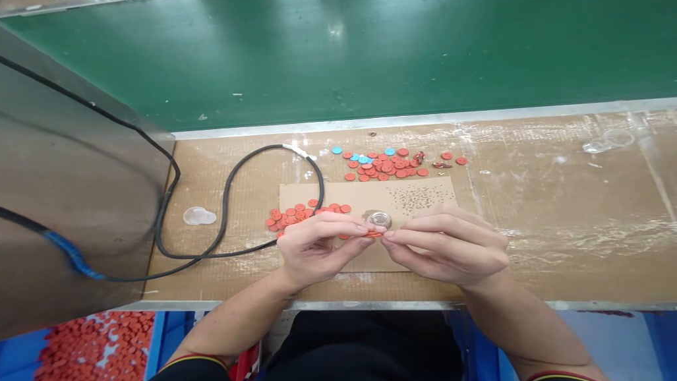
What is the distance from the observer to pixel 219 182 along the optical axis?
0.367 m

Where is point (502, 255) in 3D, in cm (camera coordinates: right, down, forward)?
(11.5, 6.1, 14.7)

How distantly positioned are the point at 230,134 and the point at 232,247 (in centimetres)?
29.2

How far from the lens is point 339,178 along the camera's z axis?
36.3 centimetres

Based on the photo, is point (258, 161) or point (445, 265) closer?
point (445, 265)

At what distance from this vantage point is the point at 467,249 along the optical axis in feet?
0.481

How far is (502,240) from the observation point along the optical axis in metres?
0.156

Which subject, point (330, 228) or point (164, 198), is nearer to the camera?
point (330, 228)

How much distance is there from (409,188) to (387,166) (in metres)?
0.062

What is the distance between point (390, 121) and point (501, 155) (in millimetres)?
203

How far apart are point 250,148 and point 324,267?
1.095ft

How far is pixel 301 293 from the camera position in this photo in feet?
0.951

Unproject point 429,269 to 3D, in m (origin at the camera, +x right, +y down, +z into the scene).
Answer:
(0.077, 0.089, 0.171)

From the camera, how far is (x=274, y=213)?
1.111ft

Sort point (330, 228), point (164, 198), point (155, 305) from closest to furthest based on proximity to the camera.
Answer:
point (330, 228) → point (155, 305) → point (164, 198)

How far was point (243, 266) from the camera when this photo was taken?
30.9cm

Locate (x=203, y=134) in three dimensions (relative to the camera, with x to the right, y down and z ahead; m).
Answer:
(-0.272, -0.148, 0.418)

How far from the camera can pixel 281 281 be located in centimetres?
21.1

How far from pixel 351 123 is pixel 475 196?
0.275 m

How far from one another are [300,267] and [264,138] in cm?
33.7

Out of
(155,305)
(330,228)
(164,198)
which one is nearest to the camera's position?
(330,228)

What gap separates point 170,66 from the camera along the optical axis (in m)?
0.511

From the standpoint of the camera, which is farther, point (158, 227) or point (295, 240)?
point (158, 227)
